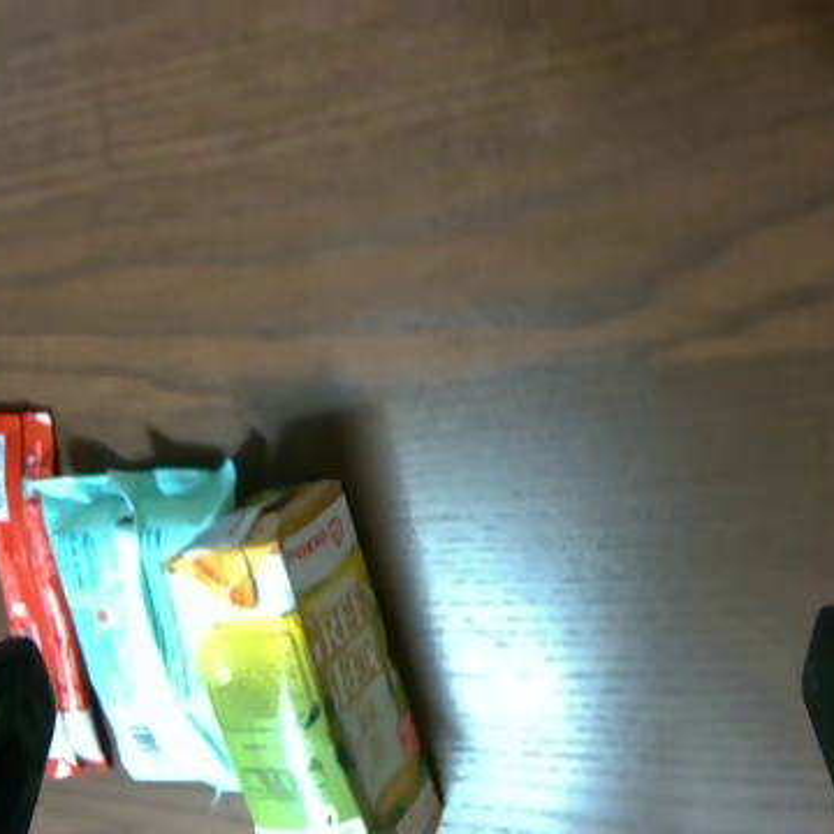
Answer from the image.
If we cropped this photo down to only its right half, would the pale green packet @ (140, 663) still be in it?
no
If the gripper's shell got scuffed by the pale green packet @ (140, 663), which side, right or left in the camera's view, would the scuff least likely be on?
right
